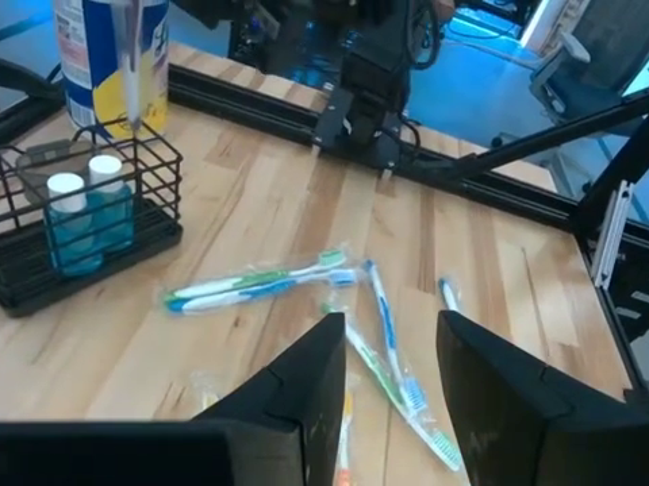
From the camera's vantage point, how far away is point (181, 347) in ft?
1.199

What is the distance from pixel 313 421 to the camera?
0.063 metres

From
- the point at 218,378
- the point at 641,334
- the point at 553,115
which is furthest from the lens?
the point at 553,115

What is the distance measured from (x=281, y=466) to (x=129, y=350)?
0.346 m

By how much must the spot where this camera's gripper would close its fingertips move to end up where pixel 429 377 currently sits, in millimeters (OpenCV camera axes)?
(79, 105, 290)

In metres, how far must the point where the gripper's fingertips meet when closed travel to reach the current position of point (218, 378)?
0.279

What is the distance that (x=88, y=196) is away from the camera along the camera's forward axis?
342 mm

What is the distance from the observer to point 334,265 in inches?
18.32

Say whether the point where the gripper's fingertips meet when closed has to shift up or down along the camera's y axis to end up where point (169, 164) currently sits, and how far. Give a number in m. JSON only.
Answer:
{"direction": "up", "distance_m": 0.086}

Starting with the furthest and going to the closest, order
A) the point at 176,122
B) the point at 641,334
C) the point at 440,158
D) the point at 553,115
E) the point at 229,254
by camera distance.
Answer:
the point at 553,115
the point at 641,334
the point at 440,158
the point at 176,122
the point at 229,254

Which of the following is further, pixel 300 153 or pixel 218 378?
pixel 300 153

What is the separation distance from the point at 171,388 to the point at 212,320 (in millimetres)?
70

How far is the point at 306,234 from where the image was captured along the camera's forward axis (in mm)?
500

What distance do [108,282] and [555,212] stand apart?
0.602 m

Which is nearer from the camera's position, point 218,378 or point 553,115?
point 218,378

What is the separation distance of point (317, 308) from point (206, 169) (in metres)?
0.233

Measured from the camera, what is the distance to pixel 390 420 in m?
0.360

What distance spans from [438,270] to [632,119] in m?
0.314

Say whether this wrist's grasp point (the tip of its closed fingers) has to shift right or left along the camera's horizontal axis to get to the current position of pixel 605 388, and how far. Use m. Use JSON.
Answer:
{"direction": "right", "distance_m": 0.279}

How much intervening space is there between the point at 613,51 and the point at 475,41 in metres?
1.729

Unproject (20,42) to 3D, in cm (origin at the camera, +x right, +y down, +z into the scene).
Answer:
(-144.0, -95.5, 218.2)

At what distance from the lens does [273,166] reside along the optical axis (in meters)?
0.578

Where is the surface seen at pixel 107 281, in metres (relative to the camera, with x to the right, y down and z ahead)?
(-0.189, 0.034, 0.395)

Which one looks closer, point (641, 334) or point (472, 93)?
point (641, 334)

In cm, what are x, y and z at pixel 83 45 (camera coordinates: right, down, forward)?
(-23.6, -19.4, 44.5)

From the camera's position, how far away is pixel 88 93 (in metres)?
0.482

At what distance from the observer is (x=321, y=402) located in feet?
0.223
